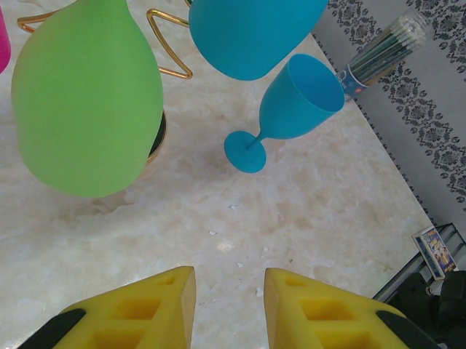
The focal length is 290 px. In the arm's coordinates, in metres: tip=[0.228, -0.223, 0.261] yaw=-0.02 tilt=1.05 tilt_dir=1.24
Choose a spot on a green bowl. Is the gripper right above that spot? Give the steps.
Green bowl: pixel (84, 102)
Going straight down, the gripper lands at: (115, 317)
Error right in the picture ≈ -0.060 m
Error up in the picture ≈ 0.072 m
Picture right, in the arm's axes = (cos(yaw), sin(yaw)) = (cos(-0.02), sin(-0.02)) = (1.000, -0.020)
Picture up, in the arm's axes = (-sin(yaw), cos(yaw)) = (0.020, 1.000)
Move = error right * picture right + error up * picture up = -0.060 * (1.000, -0.020) + 0.072 * (0.020, 1.000) = (-0.059, 0.073) m
Target = tip + move = (0.228, -0.223) + (-0.059, 0.073) = (0.169, -0.150) m
Length of the move = sqrt((-0.059)^2 + 0.073^2) = 0.094 m
Lined up (within 0.02 m)? 0.094 >= 0.02, so no
